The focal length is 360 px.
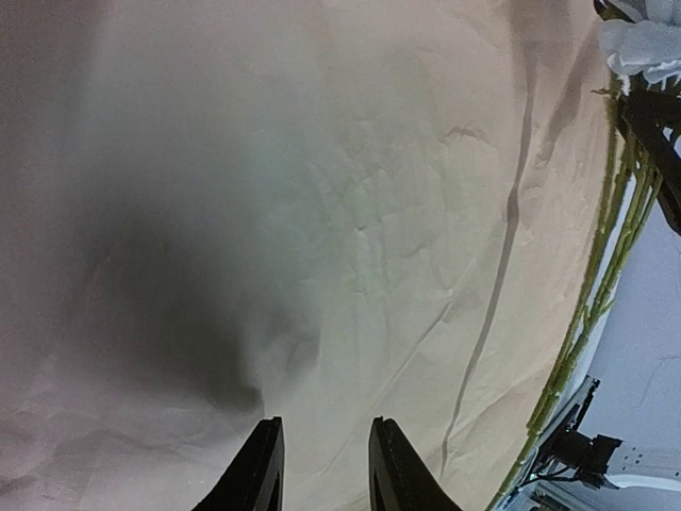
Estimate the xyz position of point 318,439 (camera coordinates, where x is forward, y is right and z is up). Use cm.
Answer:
(13.4, -0.5, -7.8)

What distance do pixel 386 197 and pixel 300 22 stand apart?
0.203 ft

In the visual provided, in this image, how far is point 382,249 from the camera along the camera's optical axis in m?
0.125

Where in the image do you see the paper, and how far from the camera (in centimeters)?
(351, 213), 11.3 centimeters

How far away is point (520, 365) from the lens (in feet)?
0.844

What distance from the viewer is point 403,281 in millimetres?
136

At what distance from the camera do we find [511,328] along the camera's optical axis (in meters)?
0.219

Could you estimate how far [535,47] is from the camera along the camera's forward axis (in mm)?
157

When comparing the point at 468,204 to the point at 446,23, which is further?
the point at 468,204

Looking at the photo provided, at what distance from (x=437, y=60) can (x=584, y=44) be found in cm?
20.2

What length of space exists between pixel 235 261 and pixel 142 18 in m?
0.066

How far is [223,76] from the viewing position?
0.078 meters

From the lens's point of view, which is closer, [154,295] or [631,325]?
[154,295]

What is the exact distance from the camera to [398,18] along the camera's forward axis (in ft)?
0.336

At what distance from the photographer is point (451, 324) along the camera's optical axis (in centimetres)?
16.8

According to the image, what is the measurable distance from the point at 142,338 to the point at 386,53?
110 millimetres

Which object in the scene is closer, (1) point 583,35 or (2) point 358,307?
(2) point 358,307

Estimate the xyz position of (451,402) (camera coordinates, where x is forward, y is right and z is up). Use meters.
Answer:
(0.196, 0.072, -0.092)

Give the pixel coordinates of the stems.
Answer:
(596,299)
